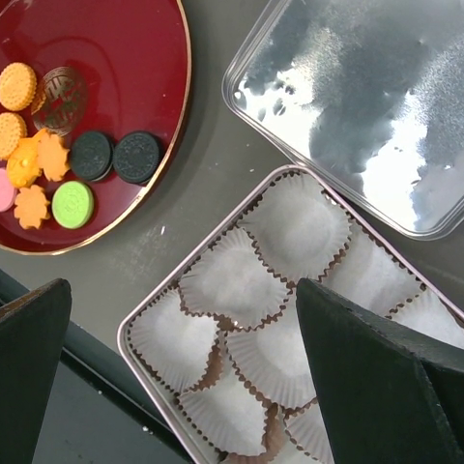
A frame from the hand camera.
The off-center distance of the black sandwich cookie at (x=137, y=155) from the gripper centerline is 0.042 m left.
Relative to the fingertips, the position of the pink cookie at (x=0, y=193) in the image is higher.
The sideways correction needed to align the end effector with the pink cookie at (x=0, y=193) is 0.193 m left.
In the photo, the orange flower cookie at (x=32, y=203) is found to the left of the gripper.
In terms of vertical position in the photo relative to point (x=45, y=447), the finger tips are further up.
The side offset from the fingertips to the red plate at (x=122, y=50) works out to 0.060 m left.
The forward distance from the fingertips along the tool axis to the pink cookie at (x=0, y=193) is 0.201 m.
